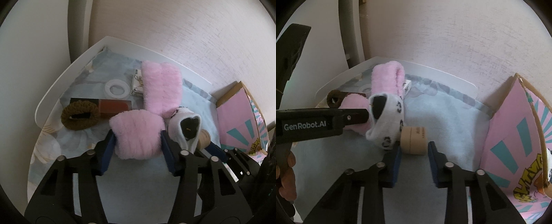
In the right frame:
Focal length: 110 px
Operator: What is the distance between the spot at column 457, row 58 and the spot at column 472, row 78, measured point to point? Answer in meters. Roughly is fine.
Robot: Around 0.04 m, point to point.
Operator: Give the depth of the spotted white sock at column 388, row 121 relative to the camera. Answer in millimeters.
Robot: About 115 mm from the camera.
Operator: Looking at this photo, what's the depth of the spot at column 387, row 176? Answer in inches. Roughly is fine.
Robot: It's about 3 in away.
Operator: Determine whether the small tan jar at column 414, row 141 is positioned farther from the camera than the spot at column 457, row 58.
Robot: no
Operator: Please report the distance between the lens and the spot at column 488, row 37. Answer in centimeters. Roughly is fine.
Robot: 10 cm or so.
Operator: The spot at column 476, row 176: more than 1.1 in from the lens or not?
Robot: yes
